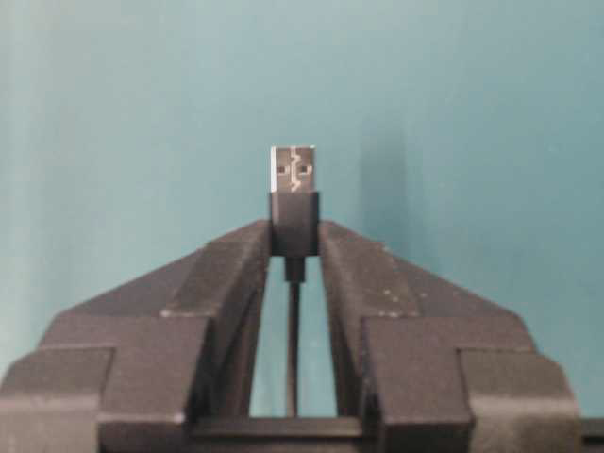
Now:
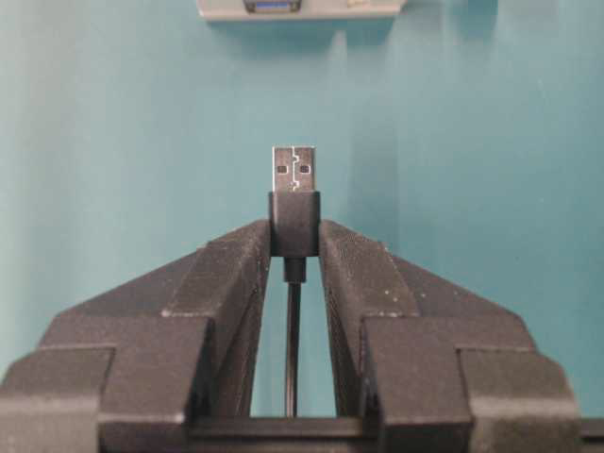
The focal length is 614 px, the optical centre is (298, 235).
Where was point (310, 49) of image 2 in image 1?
out of view
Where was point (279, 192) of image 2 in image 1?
moved
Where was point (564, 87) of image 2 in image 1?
out of view
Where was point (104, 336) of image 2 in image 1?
on the gripper
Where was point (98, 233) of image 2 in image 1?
out of view
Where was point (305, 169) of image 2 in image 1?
moved
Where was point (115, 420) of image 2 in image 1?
on the gripper
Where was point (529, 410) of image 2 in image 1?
on the gripper
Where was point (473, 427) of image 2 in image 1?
on the gripper
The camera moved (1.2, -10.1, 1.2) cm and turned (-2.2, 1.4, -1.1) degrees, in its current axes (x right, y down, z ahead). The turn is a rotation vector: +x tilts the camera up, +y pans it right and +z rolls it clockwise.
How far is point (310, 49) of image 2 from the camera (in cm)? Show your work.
Same point in image 1: out of view, so can't triangulate
Depth by eye ≈ 20.8 cm
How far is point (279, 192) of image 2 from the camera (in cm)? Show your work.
Same point in image 1: it moved, so can't triangulate
Depth by eye ≈ 16.5 cm
